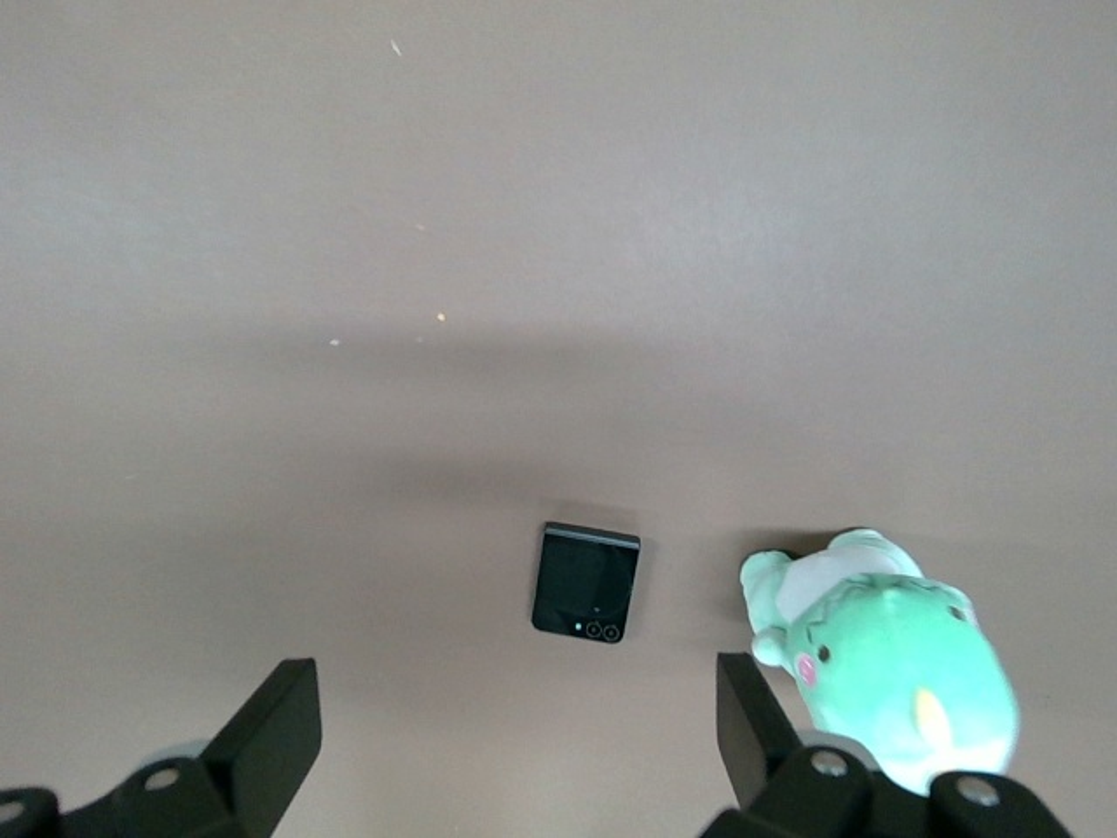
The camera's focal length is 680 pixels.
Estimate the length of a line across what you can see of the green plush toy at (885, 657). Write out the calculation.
Actual span ≈ 19.0 cm
Edges: (749, 558), (1013, 750)
Span in pixels = √((1013 − 749)² + (750 − 558)²) = 326 px
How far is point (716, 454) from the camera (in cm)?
47.9
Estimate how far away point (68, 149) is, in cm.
47.9
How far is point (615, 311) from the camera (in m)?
0.465
